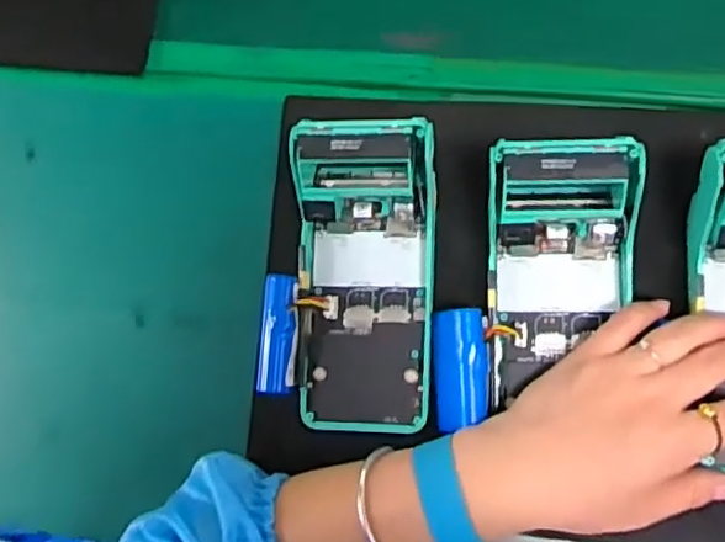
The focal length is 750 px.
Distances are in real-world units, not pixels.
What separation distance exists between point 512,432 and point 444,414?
50mm

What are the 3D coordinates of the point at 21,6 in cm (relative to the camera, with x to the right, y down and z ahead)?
(-24.9, -19.3, 55.1)

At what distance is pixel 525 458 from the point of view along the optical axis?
1.215ft

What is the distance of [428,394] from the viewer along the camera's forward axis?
16.62 inches

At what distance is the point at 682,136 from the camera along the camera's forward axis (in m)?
0.433

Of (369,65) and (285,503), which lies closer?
(285,503)

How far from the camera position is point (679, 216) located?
1.393 ft

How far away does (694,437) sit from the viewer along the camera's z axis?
0.361 metres

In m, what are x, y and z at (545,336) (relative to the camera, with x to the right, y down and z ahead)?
(0.102, 0.037, 0.422)

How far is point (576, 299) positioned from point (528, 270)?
0.031 m

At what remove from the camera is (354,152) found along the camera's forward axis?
397 millimetres

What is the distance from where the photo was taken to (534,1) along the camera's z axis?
624 millimetres

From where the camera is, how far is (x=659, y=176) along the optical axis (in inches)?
16.96

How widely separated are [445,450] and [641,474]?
94 millimetres

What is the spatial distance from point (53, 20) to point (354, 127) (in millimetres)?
296

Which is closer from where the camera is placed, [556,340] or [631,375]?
[631,375]

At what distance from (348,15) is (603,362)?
350 millimetres

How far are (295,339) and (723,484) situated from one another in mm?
237

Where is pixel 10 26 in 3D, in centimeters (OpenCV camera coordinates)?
(-26.0, -18.1, 55.8)

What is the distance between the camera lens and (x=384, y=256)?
441mm

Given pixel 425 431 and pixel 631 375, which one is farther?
pixel 425 431
